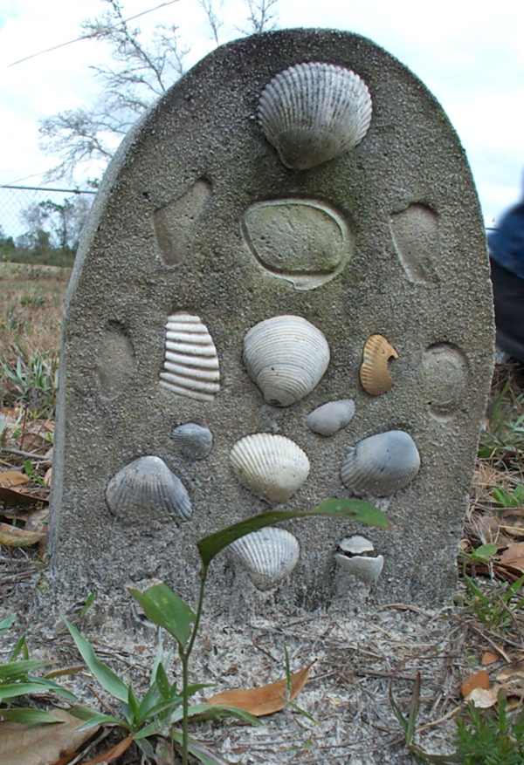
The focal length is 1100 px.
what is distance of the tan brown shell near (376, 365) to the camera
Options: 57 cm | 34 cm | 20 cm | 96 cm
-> 96 cm
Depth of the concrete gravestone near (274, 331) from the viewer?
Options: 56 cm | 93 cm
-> 93 cm
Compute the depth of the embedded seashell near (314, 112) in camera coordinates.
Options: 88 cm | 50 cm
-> 88 cm
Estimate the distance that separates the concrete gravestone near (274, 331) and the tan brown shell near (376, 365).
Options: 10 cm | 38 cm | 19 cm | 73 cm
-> 10 cm
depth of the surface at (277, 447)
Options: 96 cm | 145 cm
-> 96 cm
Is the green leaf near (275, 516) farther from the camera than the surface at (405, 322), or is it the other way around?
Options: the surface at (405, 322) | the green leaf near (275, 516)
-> the surface at (405, 322)
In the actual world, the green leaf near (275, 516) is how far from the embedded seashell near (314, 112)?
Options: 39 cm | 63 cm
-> 39 cm
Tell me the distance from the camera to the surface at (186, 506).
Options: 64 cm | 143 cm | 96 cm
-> 96 cm
